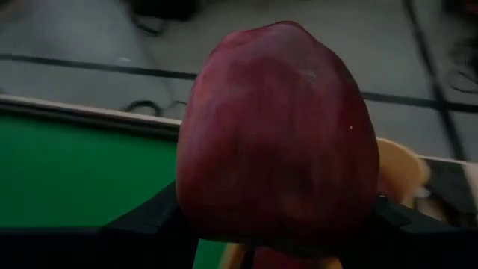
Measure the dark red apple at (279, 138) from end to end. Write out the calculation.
Real span ≈ 6.8 cm
Opposite edges: (270, 241), (290, 22)
Span in pixels = √((290 − 270)² + (241 − 22)²) = 220 px
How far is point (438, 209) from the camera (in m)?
0.26
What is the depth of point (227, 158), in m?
0.06
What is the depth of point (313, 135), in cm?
6.5
